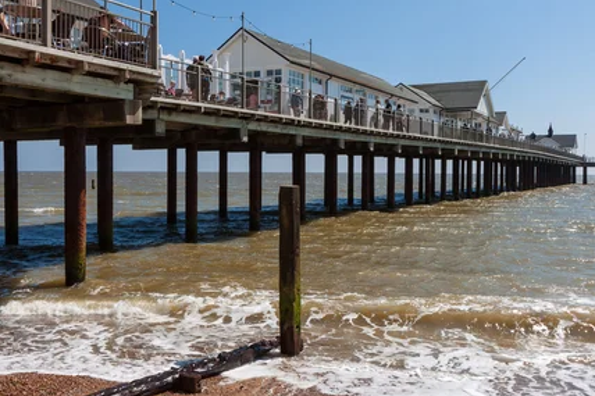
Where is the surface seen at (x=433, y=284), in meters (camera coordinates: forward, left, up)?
(14.79, -2.99, -1.91)

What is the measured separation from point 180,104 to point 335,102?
996cm

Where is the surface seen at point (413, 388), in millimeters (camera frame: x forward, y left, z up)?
(7628, -1324, -2180)

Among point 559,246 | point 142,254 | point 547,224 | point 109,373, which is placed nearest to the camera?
point 109,373

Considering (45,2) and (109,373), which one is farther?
(45,2)

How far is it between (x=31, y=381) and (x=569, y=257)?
657 inches

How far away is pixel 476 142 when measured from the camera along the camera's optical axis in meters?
42.0

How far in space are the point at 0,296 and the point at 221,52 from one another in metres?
22.1

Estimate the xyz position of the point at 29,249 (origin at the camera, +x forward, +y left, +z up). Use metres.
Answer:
(19.58, 8.11, -1.56)

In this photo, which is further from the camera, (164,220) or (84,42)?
(164,220)

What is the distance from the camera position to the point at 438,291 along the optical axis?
13.9m

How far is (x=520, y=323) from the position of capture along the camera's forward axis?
36.6 ft

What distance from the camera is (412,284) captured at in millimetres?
14686

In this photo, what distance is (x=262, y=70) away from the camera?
102 feet

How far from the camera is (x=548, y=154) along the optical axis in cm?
6801

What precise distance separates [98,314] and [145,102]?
502cm

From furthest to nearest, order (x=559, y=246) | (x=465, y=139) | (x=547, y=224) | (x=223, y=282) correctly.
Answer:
(x=465, y=139) > (x=547, y=224) > (x=559, y=246) > (x=223, y=282)

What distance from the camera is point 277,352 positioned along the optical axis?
28.8ft

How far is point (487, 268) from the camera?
56.9 ft

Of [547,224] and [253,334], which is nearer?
[253,334]

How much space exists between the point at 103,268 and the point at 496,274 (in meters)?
9.62

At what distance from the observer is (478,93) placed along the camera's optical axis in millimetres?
61410

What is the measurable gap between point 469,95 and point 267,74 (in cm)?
3551
